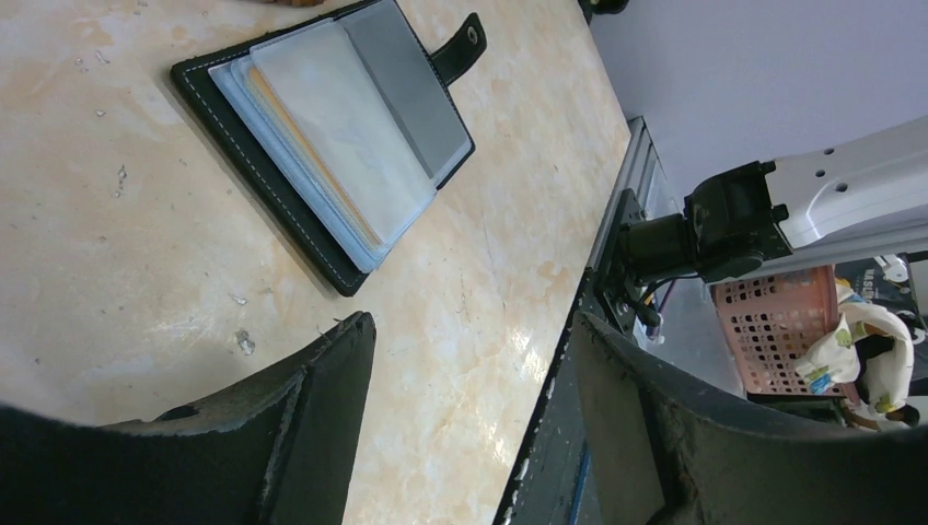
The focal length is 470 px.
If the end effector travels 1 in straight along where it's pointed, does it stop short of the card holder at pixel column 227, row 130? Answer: yep
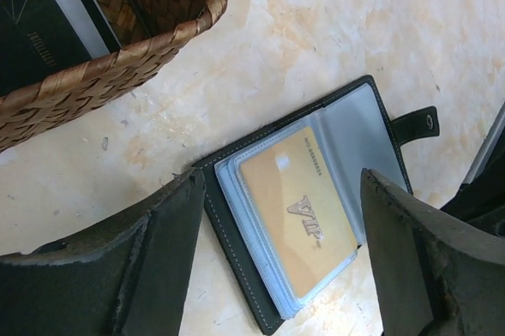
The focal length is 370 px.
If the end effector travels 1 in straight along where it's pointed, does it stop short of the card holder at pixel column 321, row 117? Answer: yep
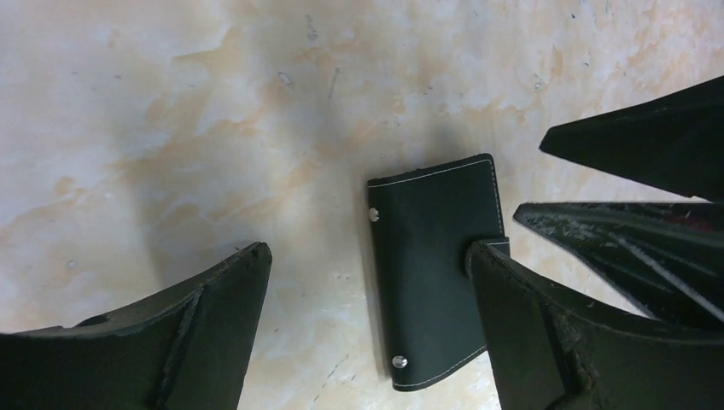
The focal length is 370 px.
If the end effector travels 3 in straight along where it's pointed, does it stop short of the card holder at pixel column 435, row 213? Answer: nope
